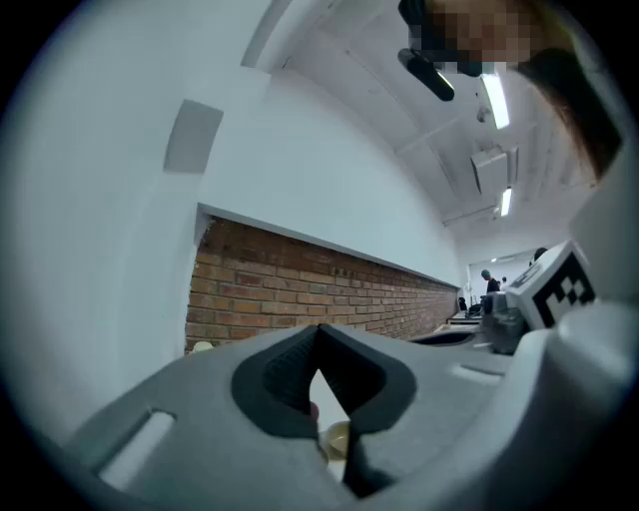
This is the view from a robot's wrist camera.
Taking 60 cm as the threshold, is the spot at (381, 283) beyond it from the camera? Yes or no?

Yes.

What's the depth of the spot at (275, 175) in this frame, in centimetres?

60.5

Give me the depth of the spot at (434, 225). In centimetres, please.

214.9

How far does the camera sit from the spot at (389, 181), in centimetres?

132.7

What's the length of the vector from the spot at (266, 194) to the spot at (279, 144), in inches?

12.4

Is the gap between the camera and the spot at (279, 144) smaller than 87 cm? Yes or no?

Yes.

